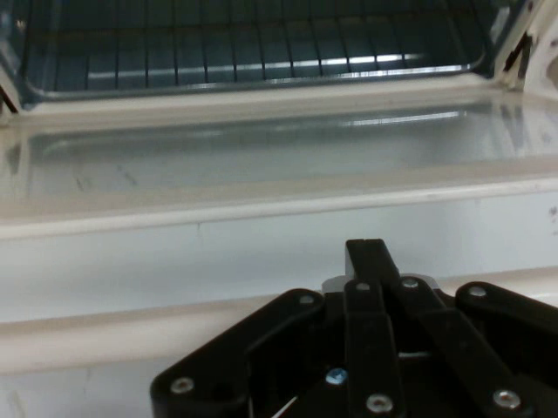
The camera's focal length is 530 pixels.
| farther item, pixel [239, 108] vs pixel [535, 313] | Pixel [239, 108]. |
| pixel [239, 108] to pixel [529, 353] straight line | 357 mm. |
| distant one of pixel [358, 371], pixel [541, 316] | Pixel [541, 316]. |
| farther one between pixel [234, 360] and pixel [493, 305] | Pixel [493, 305]. |
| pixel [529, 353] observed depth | 134 mm. |
